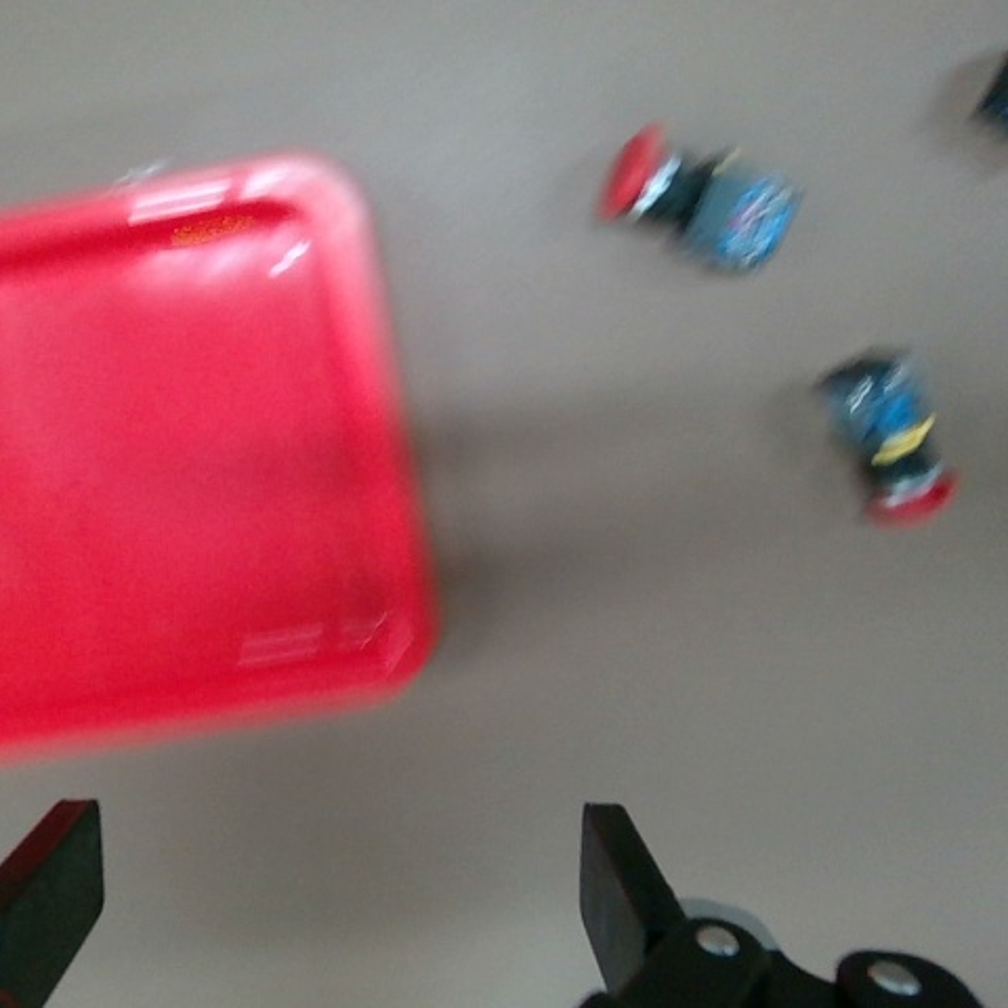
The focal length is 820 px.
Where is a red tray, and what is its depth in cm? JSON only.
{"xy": [68, 463], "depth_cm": 42.9}
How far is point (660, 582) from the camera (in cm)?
44.2
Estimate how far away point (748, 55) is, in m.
0.367
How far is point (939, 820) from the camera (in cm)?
48.2
